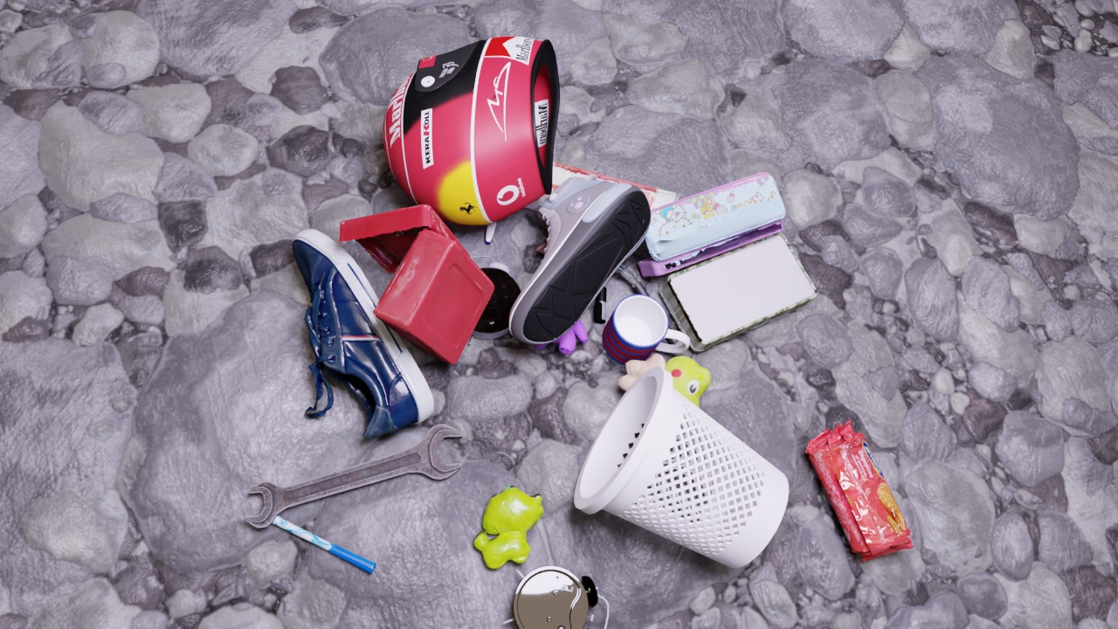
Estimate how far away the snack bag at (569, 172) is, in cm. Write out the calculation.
Endpoints: (552, 176), (677, 199)
Actual size ≈ 18.6 cm
Apparent size = sqrt((677 - 552)^2 + (199 - 176)^2) = 127 px
Focal length ≈ 800 px
Distance = focal length * actual size / apparent size = 800 * 18.6 / 127 = 117.2 cm
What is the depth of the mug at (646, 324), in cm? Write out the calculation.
Endpoints: (602, 339), (690, 340)
Actual size ≈ 11.9 cm
Apparent size = sqrt((690 - 602)^2 + (340 - 339)^2) = 88 px
Distance = focal length * actual size / apparent size = 800 * 11.9 / 88 = 108.2 cm
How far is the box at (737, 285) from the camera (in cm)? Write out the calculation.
Endpoints: (673, 318), (801, 263)
Actual size ≈ 19.9 cm
Apparent size = sqrt((801 - 673)^2 + (318 - 263)^2) = 139 px
Distance = focal length * actual size / apparent size = 800 * 19.9 / 139 = 114.5 cm
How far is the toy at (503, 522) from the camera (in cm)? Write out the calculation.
Endpoints: (518, 487), (490, 569)
Actual size ≈ 10.6 cm
Apparent size = sqrt((518 - 490)^2 + (569 - 487)^2) = 87 px
Distance = focal length * actual size / apparent size = 800 * 10.6 / 87 = 97.5 cm
